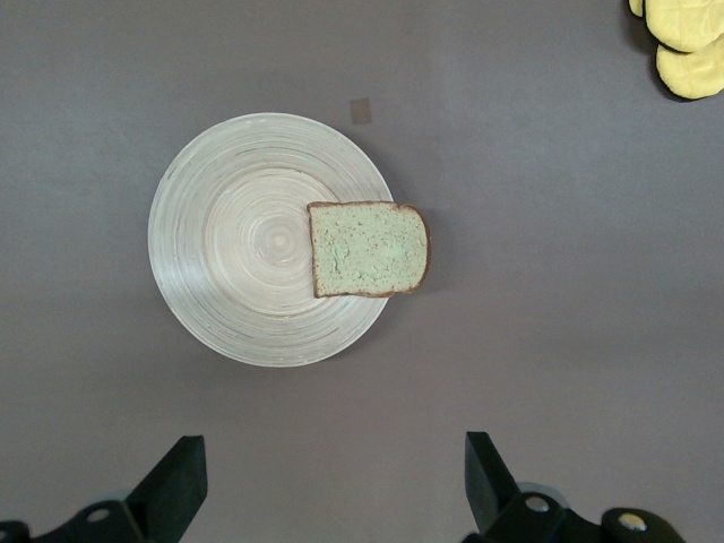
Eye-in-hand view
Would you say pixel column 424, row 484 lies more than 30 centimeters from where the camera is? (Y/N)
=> Y
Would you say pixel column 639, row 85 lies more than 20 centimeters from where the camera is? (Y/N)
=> Y
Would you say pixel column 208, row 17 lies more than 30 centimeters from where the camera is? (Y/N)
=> Y
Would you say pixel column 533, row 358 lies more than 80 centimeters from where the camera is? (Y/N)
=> N
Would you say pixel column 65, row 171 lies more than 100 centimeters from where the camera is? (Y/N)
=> N
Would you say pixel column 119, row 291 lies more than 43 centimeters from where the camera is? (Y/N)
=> Y
